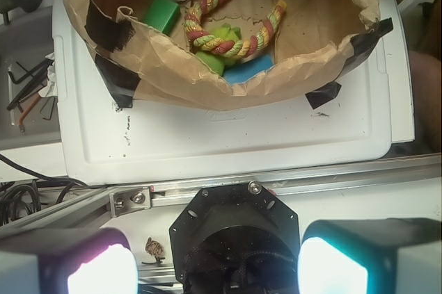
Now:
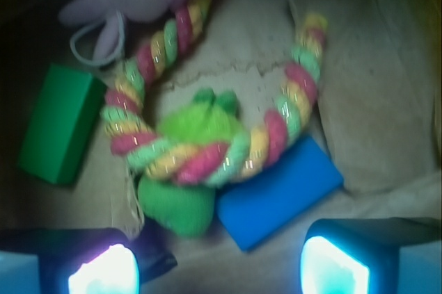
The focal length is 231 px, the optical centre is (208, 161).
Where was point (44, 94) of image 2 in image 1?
[151, 7]
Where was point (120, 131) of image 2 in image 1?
[194, 29]
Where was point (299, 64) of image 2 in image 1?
[269, 20]
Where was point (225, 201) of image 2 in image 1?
[227, 71]
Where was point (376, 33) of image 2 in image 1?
[310, 15]
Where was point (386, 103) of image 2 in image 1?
[305, 48]
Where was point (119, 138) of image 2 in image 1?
[194, 32]
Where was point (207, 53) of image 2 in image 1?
[231, 7]
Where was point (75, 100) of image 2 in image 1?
[167, 13]
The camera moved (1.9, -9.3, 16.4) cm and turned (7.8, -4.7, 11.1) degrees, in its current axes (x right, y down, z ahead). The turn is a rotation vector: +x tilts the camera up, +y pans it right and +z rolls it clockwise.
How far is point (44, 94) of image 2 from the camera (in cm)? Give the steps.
In image 1: (151, 7)
Lens distortion: too large to triangulate
Depth by eye ≈ 12.6 cm
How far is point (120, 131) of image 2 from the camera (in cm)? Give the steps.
In image 1: (194, 29)
Lens distortion: small
With the camera's turn undone = (194, 29) rotated by (-7.8, 4.7, -11.1) degrees = (193, 71)
Disparity in x = 193 - 120 = 73 px
Pixels from centre = 193 - 208 = -15 px
Depth = (focal length × move right - pixels from centre × move ahead) / disparity = (231 × 1.9 - (-15) × 16.4) / 73 = (438.9 - (-246)) / 73 = 684.9 / 73 = 9.4 cm
